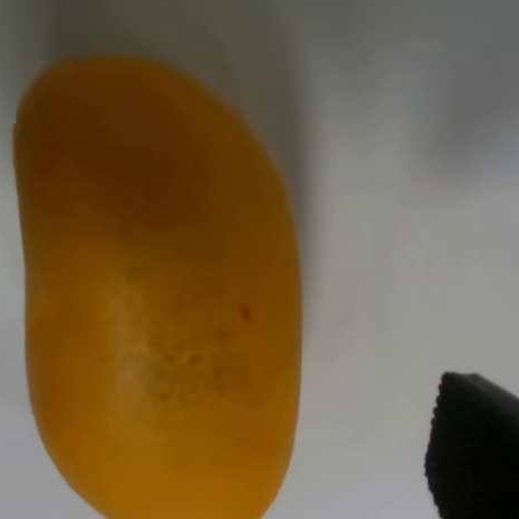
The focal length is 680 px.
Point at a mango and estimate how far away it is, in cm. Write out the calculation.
Position in the image: (160, 284)
Edge pixels: (27, 296), (299, 280)
Size in the image = sqrt((299 - 27)^2 + (296 - 280)^2) = 272 px
Real size ≈ 5.2 cm
Distance = focal length * real size / size in the image = 680 * 5.2 / 272 = 13.0 cm
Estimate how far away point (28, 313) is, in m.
0.14
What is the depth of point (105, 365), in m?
0.12
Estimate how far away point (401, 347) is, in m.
0.19
